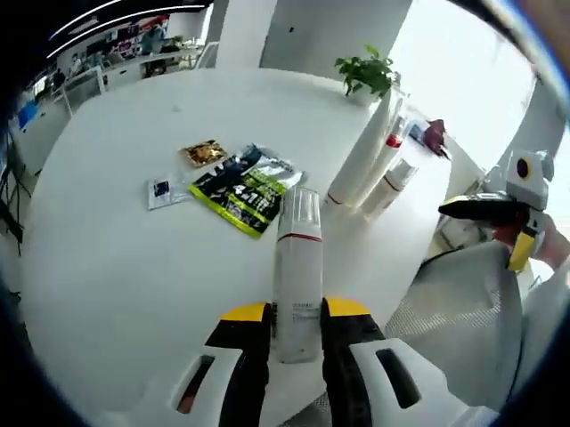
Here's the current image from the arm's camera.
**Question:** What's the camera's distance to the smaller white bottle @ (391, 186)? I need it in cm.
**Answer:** 21.3 centimetres

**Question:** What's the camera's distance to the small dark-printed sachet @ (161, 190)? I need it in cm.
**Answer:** 21.4 centimetres

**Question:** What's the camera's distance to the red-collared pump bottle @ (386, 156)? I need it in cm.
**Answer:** 20.5 centimetres

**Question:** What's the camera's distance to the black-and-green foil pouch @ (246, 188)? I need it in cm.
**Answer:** 25.2 centimetres

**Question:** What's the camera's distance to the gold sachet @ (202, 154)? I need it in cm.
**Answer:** 27.6 centimetres

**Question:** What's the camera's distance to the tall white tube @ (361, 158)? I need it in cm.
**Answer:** 18.5 centimetres

